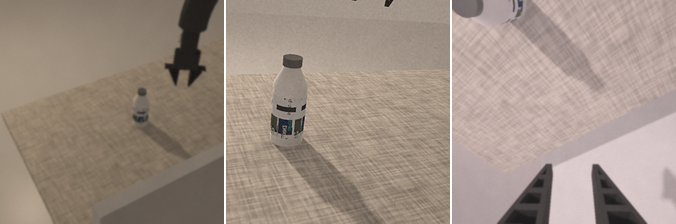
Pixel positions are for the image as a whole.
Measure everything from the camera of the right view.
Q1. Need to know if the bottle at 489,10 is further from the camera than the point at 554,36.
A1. No

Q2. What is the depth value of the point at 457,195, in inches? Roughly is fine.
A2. 87 in

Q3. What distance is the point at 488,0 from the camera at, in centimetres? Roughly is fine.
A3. 17 cm

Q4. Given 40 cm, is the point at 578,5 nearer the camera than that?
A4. Yes

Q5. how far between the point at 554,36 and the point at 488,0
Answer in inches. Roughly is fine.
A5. 6 in

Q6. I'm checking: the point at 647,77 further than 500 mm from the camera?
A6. No

